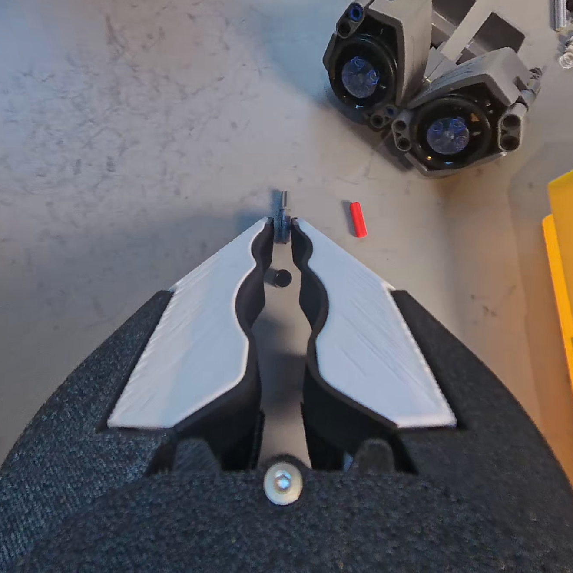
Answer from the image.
Is pixel (309, 139) or the grey two-eyed robot head assembly at (429, 92) the nearer one?

The grey two-eyed robot head assembly at (429, 92).

How far would I have to move to get from the red pin at (357, 219) to the grey two-eyed robot head assembly at (429, 92) in a straight line?

About 5.7 cm.

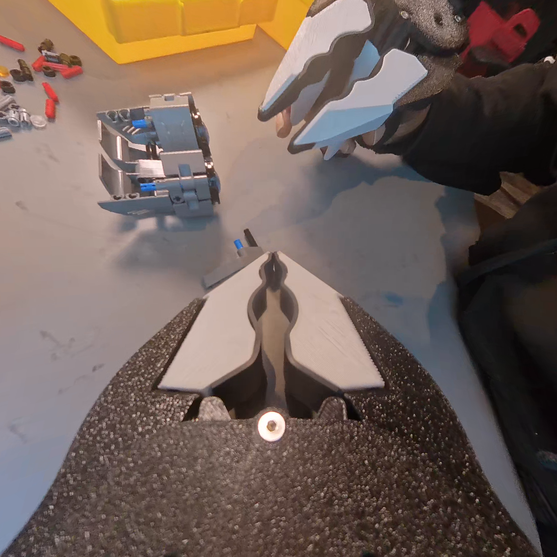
Is the grey brick assembly at (168, 162) or pixel (449, 510) the nearer one?

Pixel (449, 510).

How far would I have to move to get from the grey brick assembly at (168, 162) to the grey table at (75, 286) in a straight line?

About 9.0 cm.

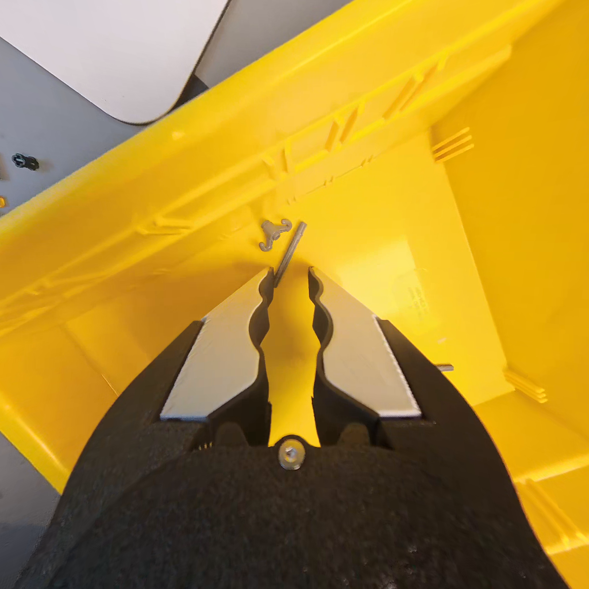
Is the thin grey rod at (291, 248) or pixel (486, 409) the nearer one?

The thin grey rod at (291, 248).

How far would I have to move to get from the yellow plastic bin at (398, 178) to pixel (119, 59) in a straight line?

About 16.2 cm.

